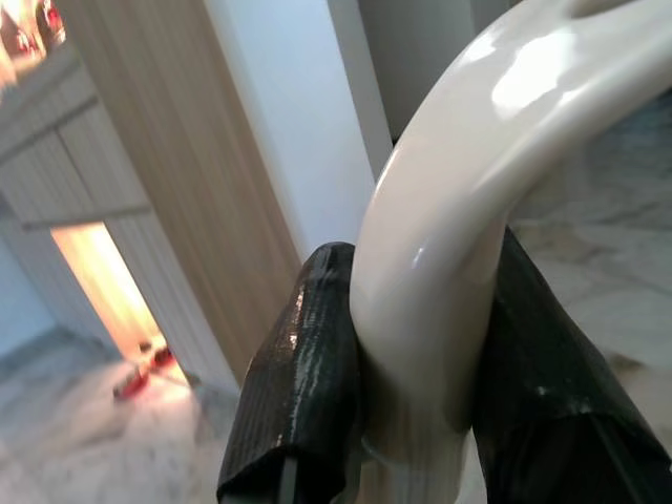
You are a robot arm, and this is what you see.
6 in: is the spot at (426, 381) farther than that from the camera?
no
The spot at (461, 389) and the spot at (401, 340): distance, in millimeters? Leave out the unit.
15
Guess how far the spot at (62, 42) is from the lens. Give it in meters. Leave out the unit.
1.035
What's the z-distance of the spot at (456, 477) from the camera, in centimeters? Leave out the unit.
8.3
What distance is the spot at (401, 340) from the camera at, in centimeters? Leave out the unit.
6.0
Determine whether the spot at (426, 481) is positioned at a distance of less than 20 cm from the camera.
yes
